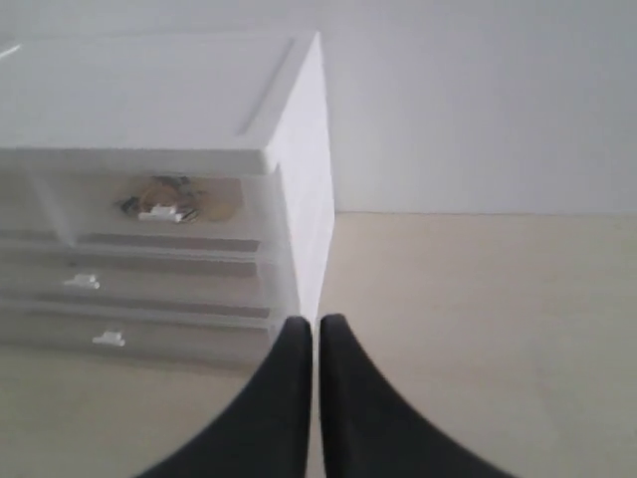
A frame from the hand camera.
Query: How much further along its pointing direction must the tool tip go to reach the level of the keys seen at (188, 214)? Use mm.
Result: 254 mm.
Query: Say whether the keys seen at (188, 214) is left of the gripper.
Result: Yes.
